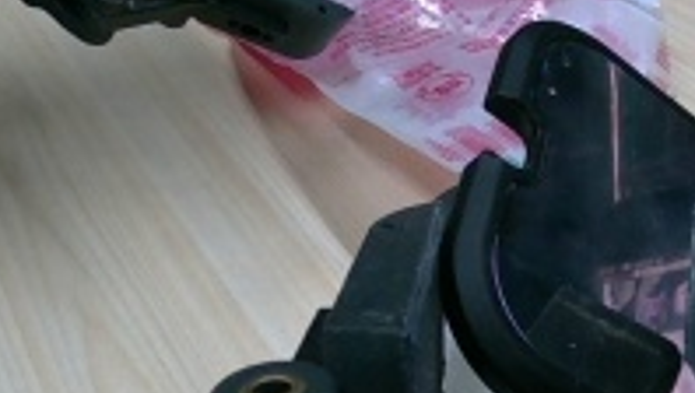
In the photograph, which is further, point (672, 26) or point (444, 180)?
point (672, 26)

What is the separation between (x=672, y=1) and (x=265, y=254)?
23.1 centimetres

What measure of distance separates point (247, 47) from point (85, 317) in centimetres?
13.3

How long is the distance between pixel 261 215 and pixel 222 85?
7.3cm

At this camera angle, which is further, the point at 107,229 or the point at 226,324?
the point at 107,229

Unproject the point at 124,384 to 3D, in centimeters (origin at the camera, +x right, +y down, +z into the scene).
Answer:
(-6.2, 5.4, 23.5)

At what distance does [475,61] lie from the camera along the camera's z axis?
0.908ft

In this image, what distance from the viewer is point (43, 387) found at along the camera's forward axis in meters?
0.237

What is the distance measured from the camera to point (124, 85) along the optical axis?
32.5 cm

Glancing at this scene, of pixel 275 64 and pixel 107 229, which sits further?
pixel 275 64

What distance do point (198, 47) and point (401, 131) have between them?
11.2 cm

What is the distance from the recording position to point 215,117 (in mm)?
310

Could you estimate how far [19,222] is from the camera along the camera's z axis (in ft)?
0.918

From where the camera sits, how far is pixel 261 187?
11.13 inches

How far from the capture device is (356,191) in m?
0.279

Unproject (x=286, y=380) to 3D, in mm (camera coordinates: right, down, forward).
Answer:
(-5, 17, 72)

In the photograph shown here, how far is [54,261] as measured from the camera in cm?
26.8
